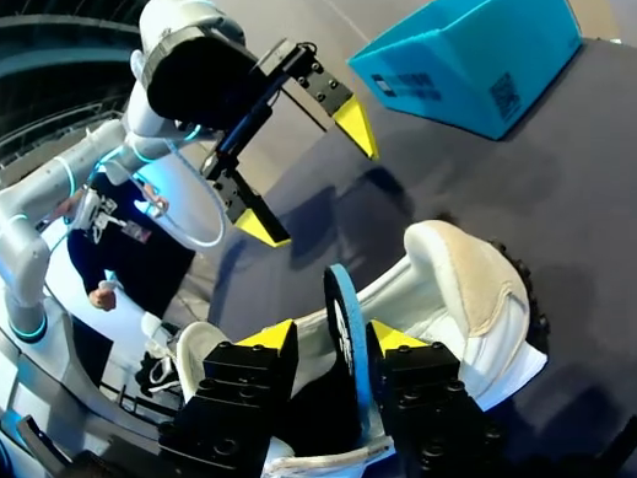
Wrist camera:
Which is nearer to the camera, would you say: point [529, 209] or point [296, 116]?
Point [529, 209]
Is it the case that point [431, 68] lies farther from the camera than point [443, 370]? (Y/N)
Y
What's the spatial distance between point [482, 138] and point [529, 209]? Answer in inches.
5.2 inches
